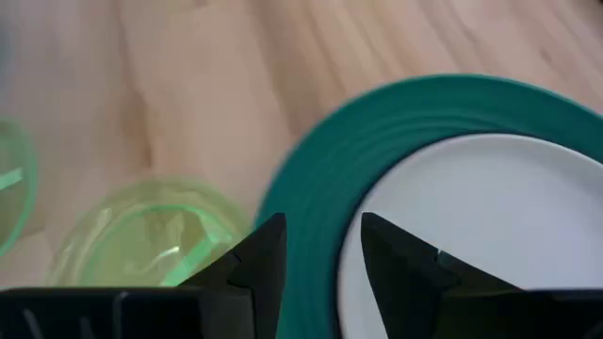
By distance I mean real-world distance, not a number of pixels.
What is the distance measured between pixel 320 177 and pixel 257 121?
0.079 m

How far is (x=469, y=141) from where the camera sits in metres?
0.187

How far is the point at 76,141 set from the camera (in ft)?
0.841

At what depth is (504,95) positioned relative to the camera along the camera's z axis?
0.200m

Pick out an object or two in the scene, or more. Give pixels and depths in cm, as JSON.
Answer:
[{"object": "white plate", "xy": [490, 217], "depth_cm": 20.0}]

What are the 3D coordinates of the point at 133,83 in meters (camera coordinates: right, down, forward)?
(-0.146, -0.078, 0.269)

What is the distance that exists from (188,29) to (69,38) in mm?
119

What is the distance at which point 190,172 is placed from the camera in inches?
9.44

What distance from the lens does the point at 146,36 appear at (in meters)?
0.283

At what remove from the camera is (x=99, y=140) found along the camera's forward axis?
10.03 inches

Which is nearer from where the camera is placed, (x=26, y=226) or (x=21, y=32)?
(x=26, y=226)

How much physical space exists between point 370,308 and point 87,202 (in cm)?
22.5

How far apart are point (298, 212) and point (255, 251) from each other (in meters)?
0.124

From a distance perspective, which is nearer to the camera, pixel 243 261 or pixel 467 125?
pixel 243 261

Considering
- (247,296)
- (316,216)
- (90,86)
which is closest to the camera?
(247,296)

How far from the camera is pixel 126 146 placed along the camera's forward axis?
25.1cm

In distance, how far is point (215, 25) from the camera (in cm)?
28.0

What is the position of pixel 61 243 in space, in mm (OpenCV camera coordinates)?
(-181, 55, 231)
